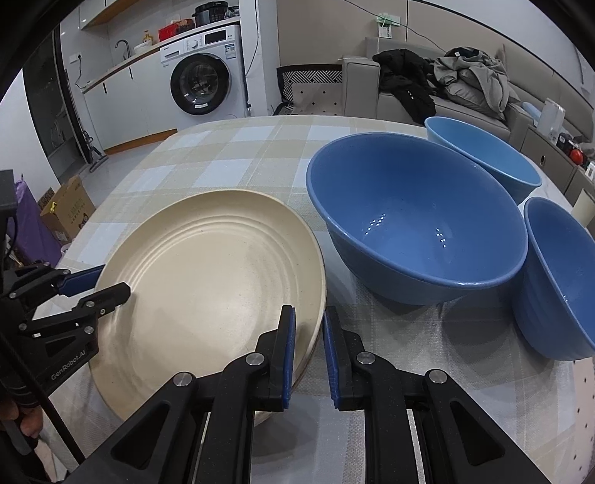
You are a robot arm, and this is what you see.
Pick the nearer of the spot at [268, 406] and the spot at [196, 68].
The spot at [268, 406].
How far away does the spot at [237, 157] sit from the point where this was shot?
35.9 cm.
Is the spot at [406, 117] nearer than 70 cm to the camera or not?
Nope.
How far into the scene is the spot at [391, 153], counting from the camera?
21.1 cm.
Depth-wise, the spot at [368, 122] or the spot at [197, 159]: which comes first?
The spot at [197, 159].
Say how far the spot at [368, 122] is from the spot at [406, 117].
111.0 cm.
